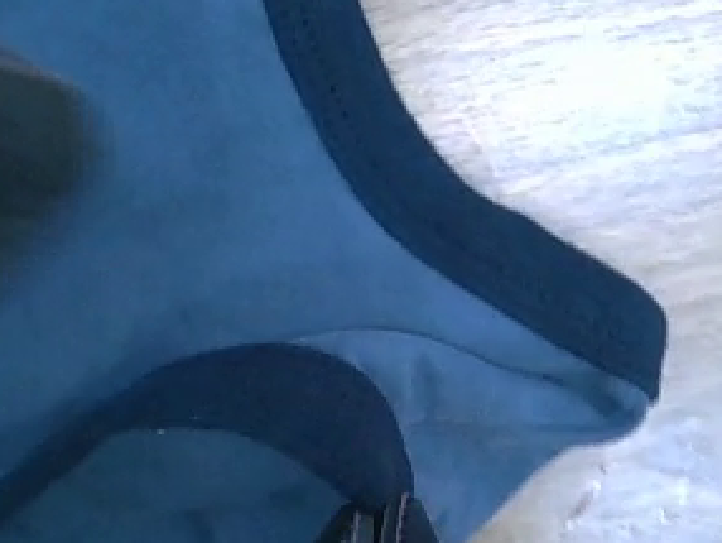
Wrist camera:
Operator: distance from camera to the point at (177, 279)?
Robot: Roughly 17.7 centimeters.
Operator: Could you estimate how far the point at (445, 274) is from the camera?
Robot: I'd estimate 17.5 centimeters.
Operator: If you measured straight from the point at (177, 279) to the point at (475, 362) with a ruler, what would you get?
Robot: ~5.4 centimeters
Operator: Guess how far the point at (536, 160) is from the lens.
Robot: That's 17.7 centimeters.
Operator: How far away from the viewer does the point at (475, 362) sit?
Robot: Its depth is about 17.6 centimeters.
